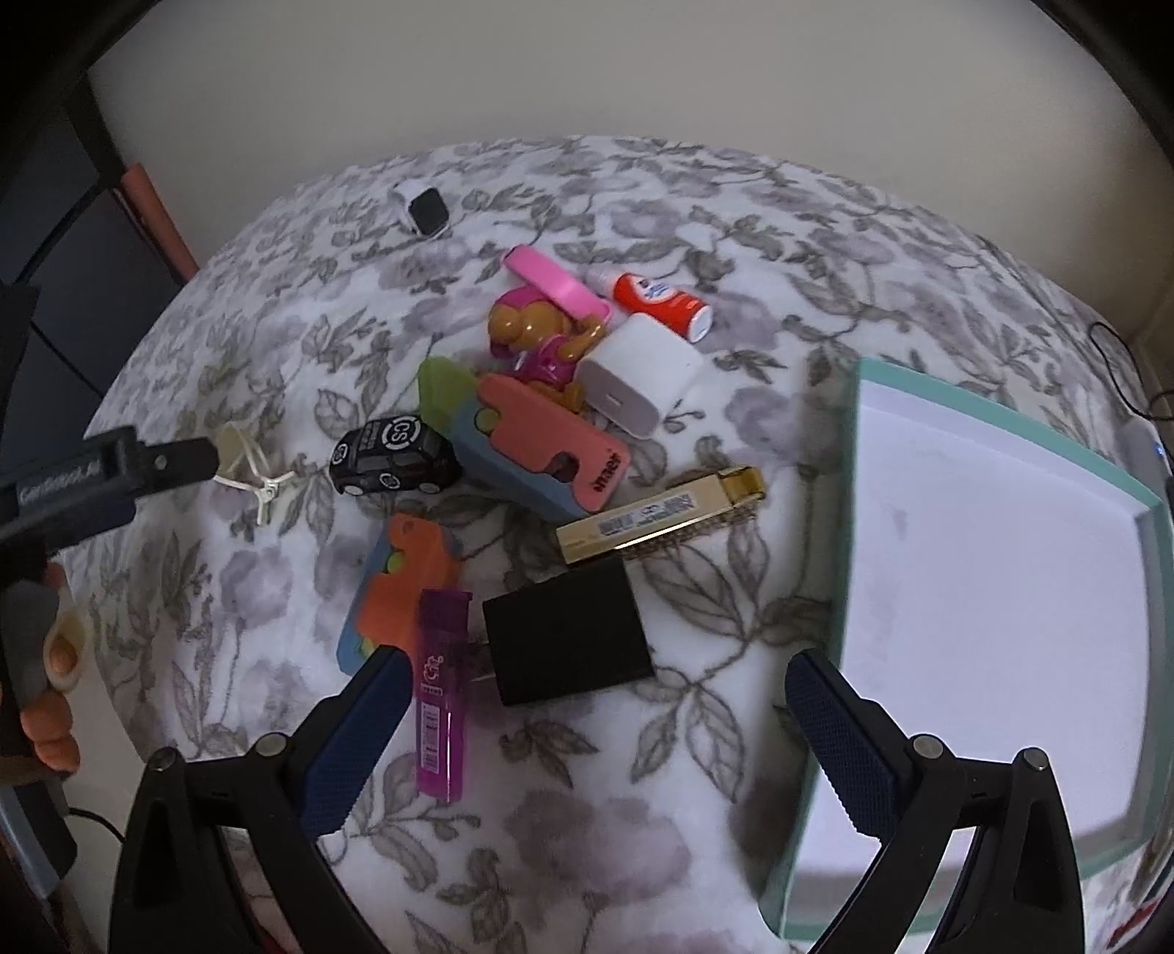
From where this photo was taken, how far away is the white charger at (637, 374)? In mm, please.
Close to 176mm.

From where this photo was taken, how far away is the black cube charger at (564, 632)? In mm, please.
Close to 141mm.

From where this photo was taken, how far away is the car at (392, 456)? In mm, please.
Close to 181mm.

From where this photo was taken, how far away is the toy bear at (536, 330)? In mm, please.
Close to 197mm.

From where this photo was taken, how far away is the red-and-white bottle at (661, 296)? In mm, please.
Close to 211mm.

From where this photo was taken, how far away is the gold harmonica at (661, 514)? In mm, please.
Close to 161mm.

